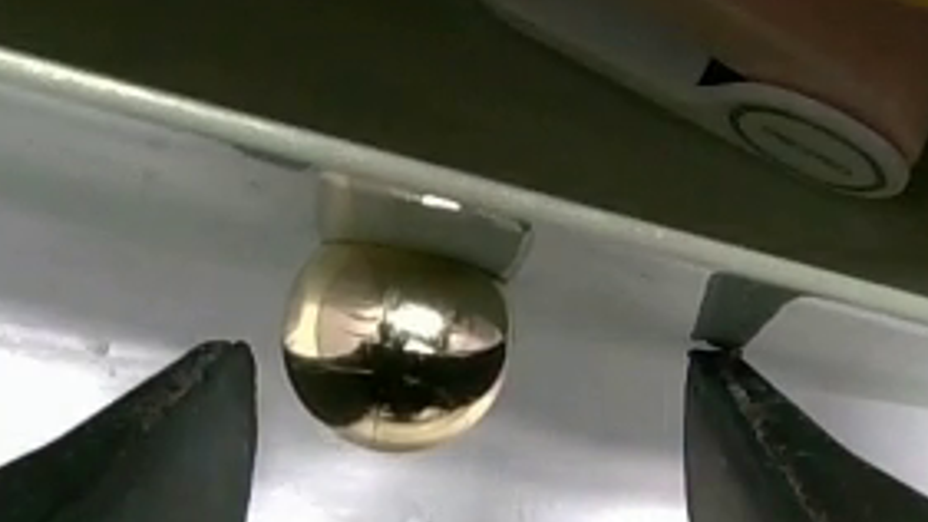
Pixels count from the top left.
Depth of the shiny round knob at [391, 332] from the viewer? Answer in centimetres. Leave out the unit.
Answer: 13.3
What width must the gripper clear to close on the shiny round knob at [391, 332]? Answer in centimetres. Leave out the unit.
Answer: 2.3
